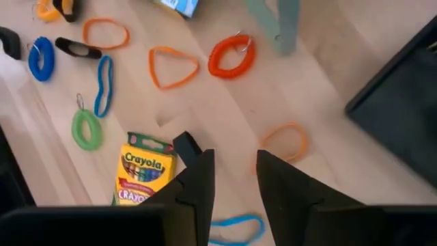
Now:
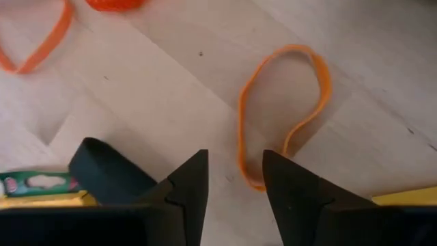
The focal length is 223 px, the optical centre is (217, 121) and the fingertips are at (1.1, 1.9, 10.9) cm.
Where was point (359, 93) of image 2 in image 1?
[318, 152]
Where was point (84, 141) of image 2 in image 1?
[184, 132]
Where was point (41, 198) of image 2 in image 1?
[147, 151]
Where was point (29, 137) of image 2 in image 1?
[152, 119]
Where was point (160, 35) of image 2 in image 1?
[236, 96]
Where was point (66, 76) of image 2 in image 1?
[183, 98]
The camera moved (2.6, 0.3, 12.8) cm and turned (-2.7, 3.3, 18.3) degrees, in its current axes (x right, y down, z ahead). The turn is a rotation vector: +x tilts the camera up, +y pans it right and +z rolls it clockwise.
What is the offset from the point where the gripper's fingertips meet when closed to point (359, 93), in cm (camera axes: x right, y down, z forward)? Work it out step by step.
Match in image 1: (318, 152)
Lens distortion: small
With the camera's turn undone = (318, 152) rotated by (2.7, -3.3, -18.3) degrees = (306, 111)
Shift in x = 306 - 359 = -53 px
Pixels from centre = 306 - 217 = 89 px
Depth = (focal length * move right - pixels from centre * move ahead) / shift = (223 * 2.6 - 89 * 12.8) / (-53) = (579.8 - 1139.2) / (-53) = -559.4 / (-53) = 10.6 cm
Right of the camera = (x - centre x) * depth / focal length = (359 - 217) * 10.6 / 223 = 6.7 cm
Down from the camera = (y - centre y) * depth / focal length = (93 - 121) * 10.6 / 223 = -1.3 cm
From the fingertips = (right, down, depth) - fingertips = (6.7, -1.3, 10.6) - (1.1, 1.9, 10.9) = (5.6, -3.2, -0.3) cm
Would the fingertips close on that exact spot? no
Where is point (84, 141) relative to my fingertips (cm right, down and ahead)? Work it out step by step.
Match in image 1: (184, 132)
Lens distortion: small
With the camera's turn undone = (184, 132) rotated by (2.7, -3.3, -18.3) degrees = (175, 134)
Shift in x = 175 - 84 = 91 px
Pixels from centre = 175 - 217 = -42 px
Depth = (focal length * move right - pixels from centre * move ahead) / shift = (223 * 2.6 - (-42) * 12.8) / 91 = (579.8 - (-537.6)) / 91 = 1117.4 / 91 = 12.3 cm
Right of the camera = (x - centre x) * depth / focal length = (84 - 217) * 12.3 / 223 = -7.3 cm
Down from the camera = (y - centre y) * depth / focal length = (141 - 121) * 12.3 / 223 = 1.1 cm
From the fingertips = (right, down, depth) - fingertips = (-7.3, 1.1, 12.3) - (1.1, 1.9, 10.9) = (-8.4, -0.8, 1.4) cm
Would the fingertips close on that exact spot? no
